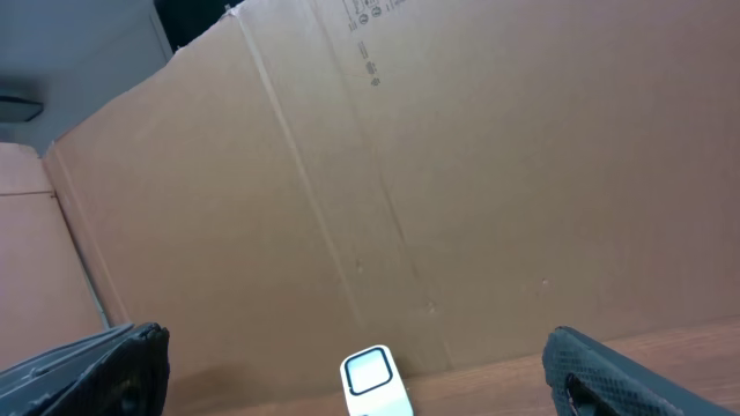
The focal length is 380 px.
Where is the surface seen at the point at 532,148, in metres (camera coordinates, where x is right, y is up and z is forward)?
(0.254, 0.089, 0.574)

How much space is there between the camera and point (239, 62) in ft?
2.343

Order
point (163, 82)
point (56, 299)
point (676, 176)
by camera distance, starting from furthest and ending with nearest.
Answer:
1. point (56, 299)
2. point (163, 82)
3. point (676, 176)

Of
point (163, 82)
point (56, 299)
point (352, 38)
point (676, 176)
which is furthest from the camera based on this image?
point (56, 299)

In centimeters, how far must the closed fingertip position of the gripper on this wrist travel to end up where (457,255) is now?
56.6

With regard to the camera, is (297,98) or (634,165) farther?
(297,98)

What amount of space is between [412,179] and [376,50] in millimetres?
225

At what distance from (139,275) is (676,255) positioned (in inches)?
41.82

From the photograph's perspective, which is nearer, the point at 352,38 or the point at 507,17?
the point at 507,17

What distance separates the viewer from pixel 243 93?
2.373 ft

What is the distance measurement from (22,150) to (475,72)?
1.131 meters

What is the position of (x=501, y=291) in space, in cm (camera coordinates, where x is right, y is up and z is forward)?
(22.4, -14.2, 62.2)

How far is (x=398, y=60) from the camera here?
2.029 ft

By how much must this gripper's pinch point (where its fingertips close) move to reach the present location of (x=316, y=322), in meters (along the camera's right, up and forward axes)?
(-0.101, -0.198, 0.655)

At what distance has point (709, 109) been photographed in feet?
1.627

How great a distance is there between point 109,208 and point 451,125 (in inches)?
32.46

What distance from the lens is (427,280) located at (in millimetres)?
661

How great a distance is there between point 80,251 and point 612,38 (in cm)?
121.9

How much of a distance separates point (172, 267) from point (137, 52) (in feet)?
4.558

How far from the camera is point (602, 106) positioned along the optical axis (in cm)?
53.4

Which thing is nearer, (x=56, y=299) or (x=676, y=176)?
(x=676, y=176)

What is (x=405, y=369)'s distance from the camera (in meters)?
0.701

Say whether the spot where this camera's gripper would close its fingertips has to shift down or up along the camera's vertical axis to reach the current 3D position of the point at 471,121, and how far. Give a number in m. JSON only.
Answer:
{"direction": "up", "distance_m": 0.169}

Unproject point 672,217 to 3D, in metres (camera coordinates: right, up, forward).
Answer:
(0.435, -0.016, 0.528)

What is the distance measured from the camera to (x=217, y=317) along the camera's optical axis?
0.833 m

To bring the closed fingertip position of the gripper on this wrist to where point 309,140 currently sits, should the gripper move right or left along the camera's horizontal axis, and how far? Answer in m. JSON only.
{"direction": "left", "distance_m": 0.106}

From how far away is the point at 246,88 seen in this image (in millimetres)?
719
